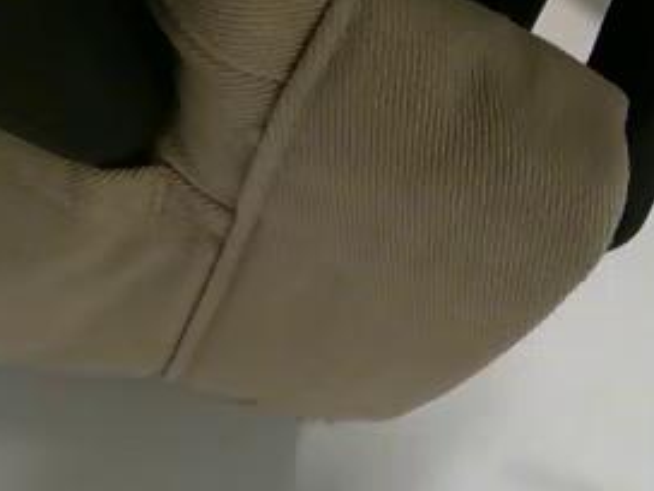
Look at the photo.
Say the depth of point (525, 417). [cm] -> 28.1 centimeters
Now find how far point (126, 383) is from point (37, 403). [cm] -> 2.2 centimeters
What's the length of the vector from point (438, 451) to point (470, 468)? [cm] -> 1.0 centimeters
Point (203, 412) is how far from the camera? [cm] -> 21.8 centimeters
